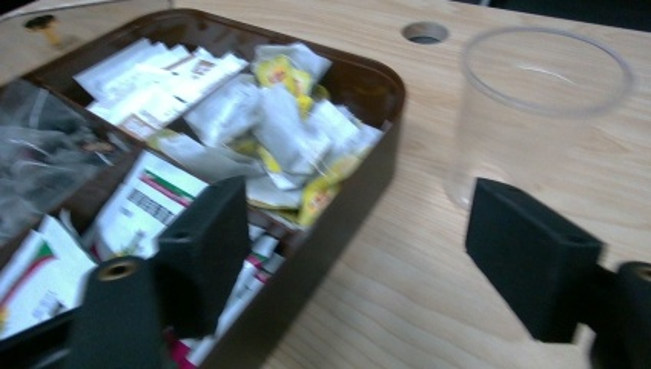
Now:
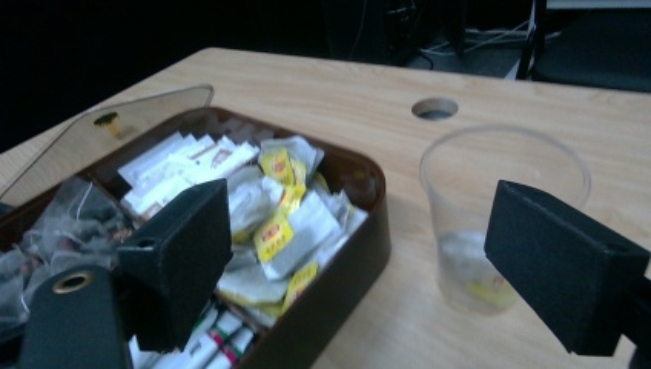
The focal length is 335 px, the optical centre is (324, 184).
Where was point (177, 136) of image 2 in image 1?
[143, 43]
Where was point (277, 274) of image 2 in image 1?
[289, 184]
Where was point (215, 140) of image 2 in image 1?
[191, 51]
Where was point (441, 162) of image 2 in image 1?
[473, 63]
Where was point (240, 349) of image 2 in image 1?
[263, 254]
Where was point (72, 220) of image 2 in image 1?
[27, 130]
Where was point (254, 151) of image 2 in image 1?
[241, 63]
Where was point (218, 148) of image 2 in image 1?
[197, 59]
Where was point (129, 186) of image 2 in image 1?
[92, 97]
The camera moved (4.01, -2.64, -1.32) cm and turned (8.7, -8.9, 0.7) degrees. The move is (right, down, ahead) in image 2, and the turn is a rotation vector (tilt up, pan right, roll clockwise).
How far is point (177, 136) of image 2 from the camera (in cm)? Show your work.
Same point in image 1: (143, 43)
Lens distortion: small
Without the rotation = (143, 43) rotated by (-8.7, 8.9, -0.7) degrees = (211, 108)
Parallax in x = 211 - 177 = 34 px
Pixels from centre = 211 - 324 = -113 px
Depth = (focal length · move right - pixels from centre · move ahead) / parallax = (335 · 4.01 - (-113) · (-1.32)) / 34 = (1343.35 - 149.16) / 34 = 1194.19 / 34 = 35.1 cm
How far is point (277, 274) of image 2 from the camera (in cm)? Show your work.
Same point in image 1: (289, 184)
Lens distortion: small
Without the rotation = (289, 184) rotated by (-8.7, 8.9, -0.7) degrees = (341, 235)
Parallax in x = 341 - 277 = 64 px
Pixels from centre = 341 - 324 = 17 px
Depth = (focal length · move right - pixels from centre · move ahead) / parallax = (335 · 4.01 - 17 · (-1.32)) / 64 = (1343.35 - (-22.44)) / 64 = 1365.79 / 64 = 21.3 cm
